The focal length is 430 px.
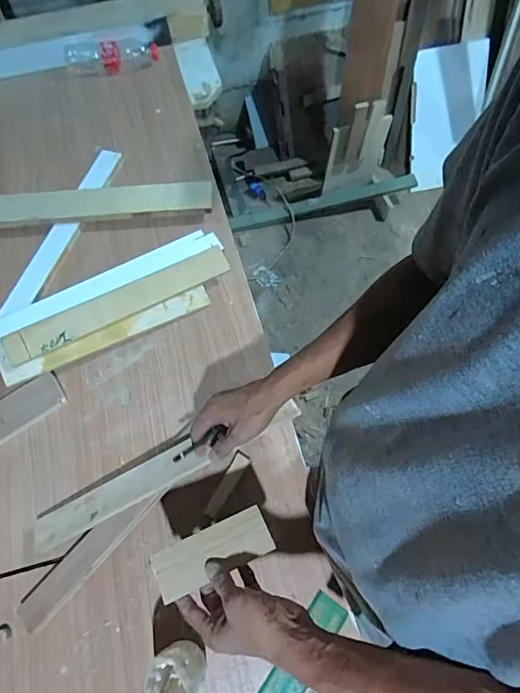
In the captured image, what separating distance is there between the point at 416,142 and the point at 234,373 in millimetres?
1505

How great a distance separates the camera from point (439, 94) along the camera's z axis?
68.29 inches

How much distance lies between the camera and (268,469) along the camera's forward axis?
65.1 cm

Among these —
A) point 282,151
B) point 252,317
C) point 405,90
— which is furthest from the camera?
point 282,151

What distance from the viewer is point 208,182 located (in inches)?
34.03

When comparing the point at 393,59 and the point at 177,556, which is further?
the point at 393,59

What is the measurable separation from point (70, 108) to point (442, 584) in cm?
123.3

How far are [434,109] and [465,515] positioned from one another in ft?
6.256

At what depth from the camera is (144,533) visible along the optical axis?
603 millimetres

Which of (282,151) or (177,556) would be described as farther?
(282,151)

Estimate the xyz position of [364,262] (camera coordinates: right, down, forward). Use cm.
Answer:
(41.5, -33.6, 175.3)

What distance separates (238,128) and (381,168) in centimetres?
64.0

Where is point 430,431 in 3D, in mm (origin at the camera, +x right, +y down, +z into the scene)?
(116, 59, 300)

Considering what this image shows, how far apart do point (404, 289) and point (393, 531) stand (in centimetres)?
24.6

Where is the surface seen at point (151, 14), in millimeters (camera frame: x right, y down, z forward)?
(-275, -831, 1080)

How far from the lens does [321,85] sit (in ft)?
6.013

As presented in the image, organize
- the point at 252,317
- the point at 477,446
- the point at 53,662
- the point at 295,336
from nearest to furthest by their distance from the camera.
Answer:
the point at 477,446 → the point at 53,662 → the point at 252,317 → the point at 295,336

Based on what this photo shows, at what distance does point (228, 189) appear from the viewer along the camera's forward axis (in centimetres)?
186.6

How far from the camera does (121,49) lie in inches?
40.39

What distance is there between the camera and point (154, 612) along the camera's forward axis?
1.881 ft

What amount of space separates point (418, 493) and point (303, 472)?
0.364 metres

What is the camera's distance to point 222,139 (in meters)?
1.899

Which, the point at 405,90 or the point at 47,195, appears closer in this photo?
the point at 47,195
